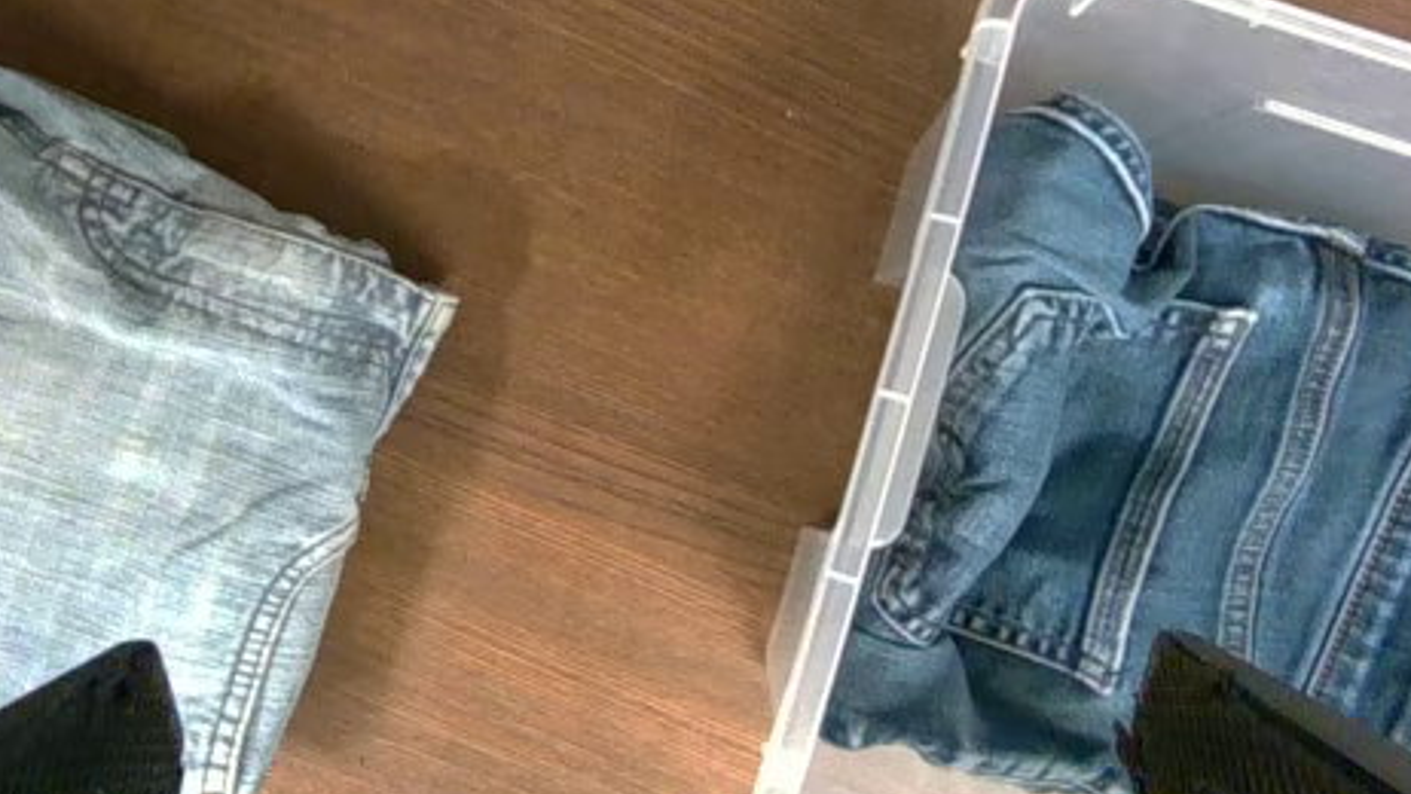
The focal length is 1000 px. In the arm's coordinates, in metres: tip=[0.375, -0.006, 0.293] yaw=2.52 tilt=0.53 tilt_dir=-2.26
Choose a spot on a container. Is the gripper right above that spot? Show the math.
Container: at (1311, 120)
Going straight down, the gripper lands at: (633, 479)
Offset right in the image ~ 0.212 m
Offset up in the image ~ 0.122 m
Image right, in the arm's axes = (cos(yaw), sin(yaw)) = (cos(2.52), sin(2.52)) = (-0.813, 0.582)
Image up, in the arm's axes = (-sin(yaw), cos(yaw)) = (-0.582, -0.813)
Move = offset right * image right + offset up * image up = 0.212 * (-0.813, 0.582) + 0.122 * (-0.582, -0.813) = (-0.243, 0.024) m
New position = tip + move = (0.375, -0.006) + (-0.243, 0.024) = (0.132, 0.018) m
Length of the move = sqrt((-0.243)**2 + 0.024**2) = 0.244 m
Lined up (within 0.02 m)? 0.244 >= 0.02, so no
